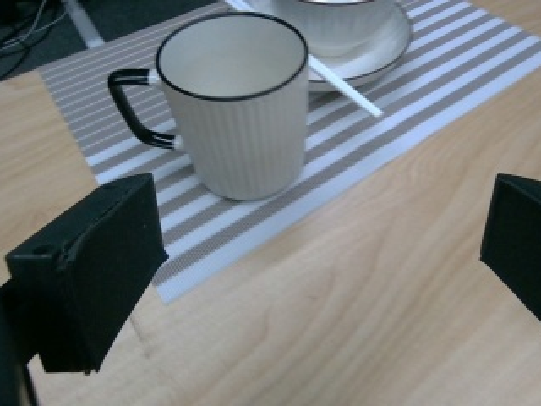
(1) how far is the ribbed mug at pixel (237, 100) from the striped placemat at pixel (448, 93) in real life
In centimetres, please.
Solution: 23.2 centimetres.
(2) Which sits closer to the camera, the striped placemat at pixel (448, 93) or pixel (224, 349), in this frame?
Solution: Pixel (224, 349).
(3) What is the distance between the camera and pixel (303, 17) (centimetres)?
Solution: 30.7 centimetres.
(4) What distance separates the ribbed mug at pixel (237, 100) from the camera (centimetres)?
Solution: 19.1 centimetres.
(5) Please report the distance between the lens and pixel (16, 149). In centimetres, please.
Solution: 31.9 centimetres.
